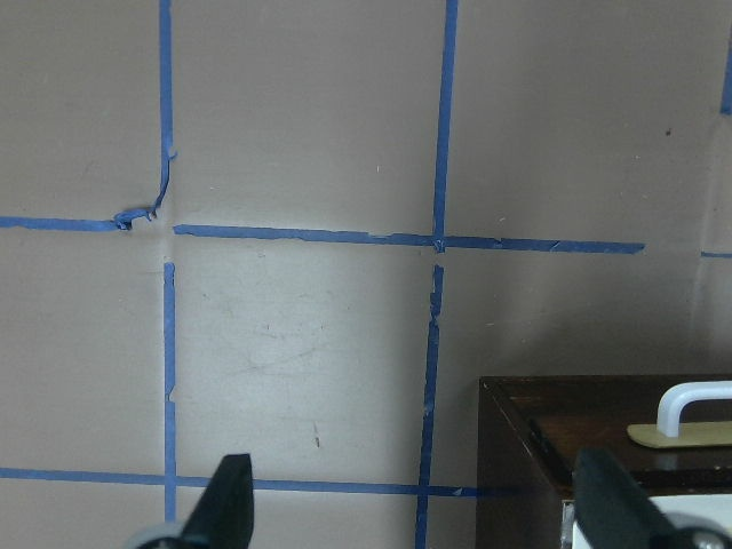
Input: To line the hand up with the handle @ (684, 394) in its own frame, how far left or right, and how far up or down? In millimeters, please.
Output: right: 188 mm / down: 36 mm
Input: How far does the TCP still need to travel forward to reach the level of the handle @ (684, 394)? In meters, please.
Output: about 0.171 m
